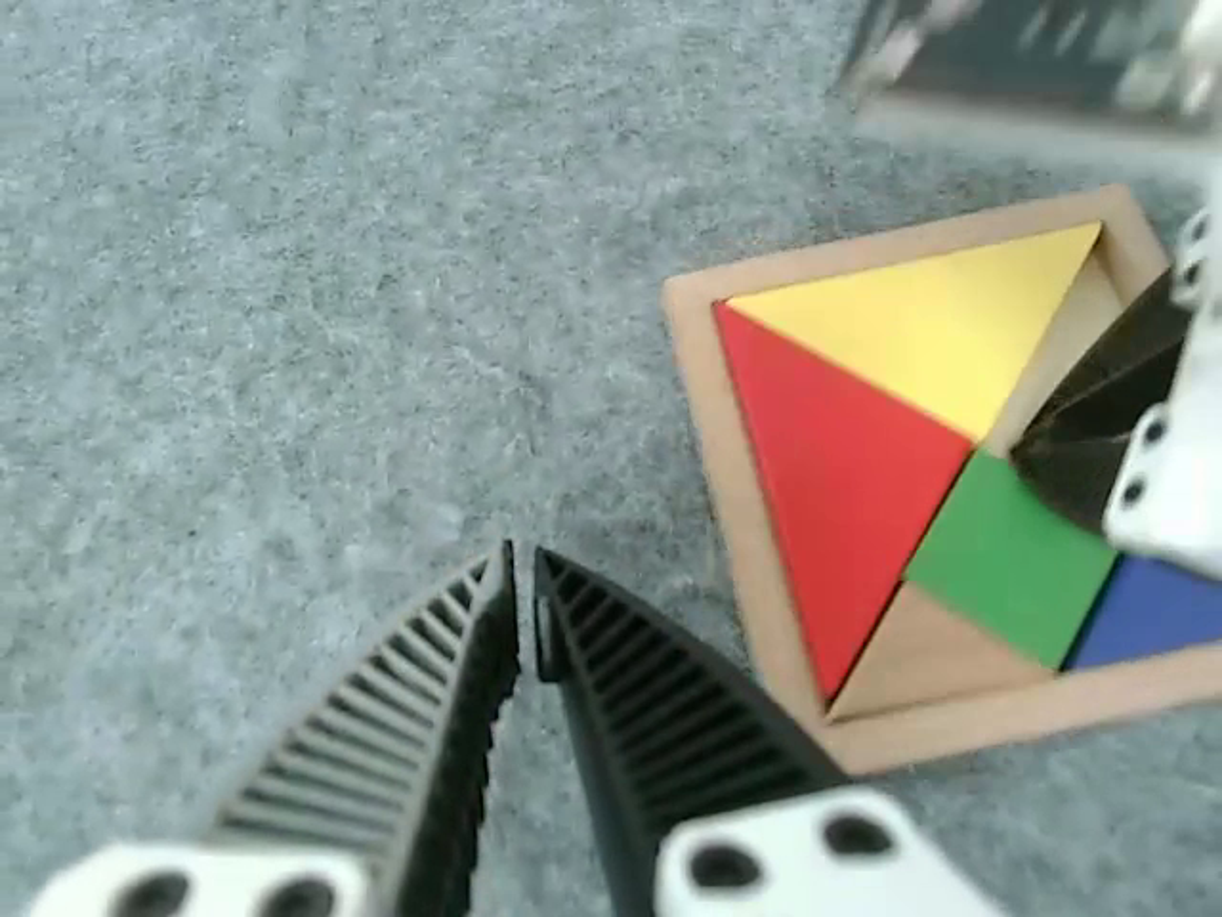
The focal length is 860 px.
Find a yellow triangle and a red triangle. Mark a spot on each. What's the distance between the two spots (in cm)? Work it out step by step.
Yellow triangle: at (944, 329), depth ≈ 19.8 cm
Red triangle: at (854, 467), depth ≈ 18.8 cm
Gap in the image plane ≈ 3.9 cm
Depth gap = 19.8 - 18.8 = 1.0 cm
Straight-line distance = √(gap in the image plane² + depth gap²) = √(3.9² + 1.0²) = 4.0 cm
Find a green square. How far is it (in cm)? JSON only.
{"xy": [1020, 572], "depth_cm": 18.0}
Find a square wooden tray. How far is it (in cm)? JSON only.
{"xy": [1127, 258], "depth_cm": 19.9}
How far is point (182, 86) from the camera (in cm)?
22.7
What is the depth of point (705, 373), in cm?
19.6
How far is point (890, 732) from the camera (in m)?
0.17
